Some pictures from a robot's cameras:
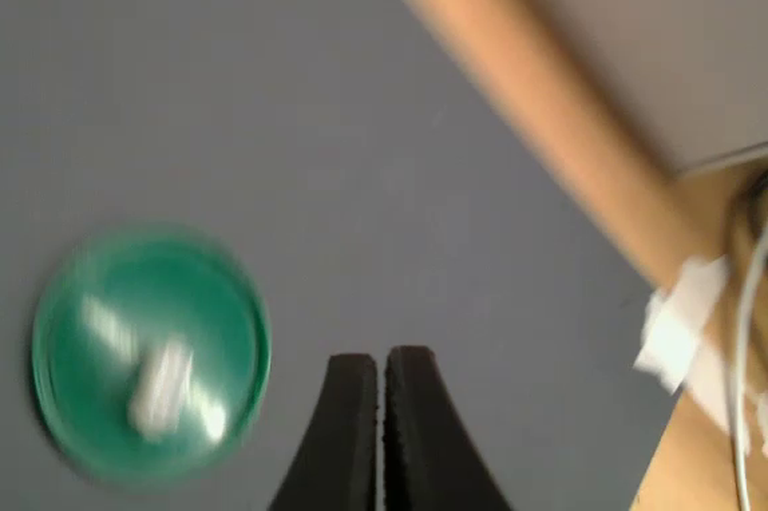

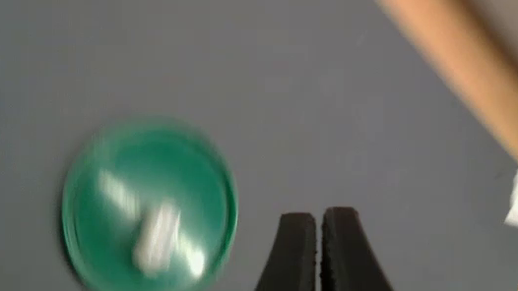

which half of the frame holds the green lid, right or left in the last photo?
Left
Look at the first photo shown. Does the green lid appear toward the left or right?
Left
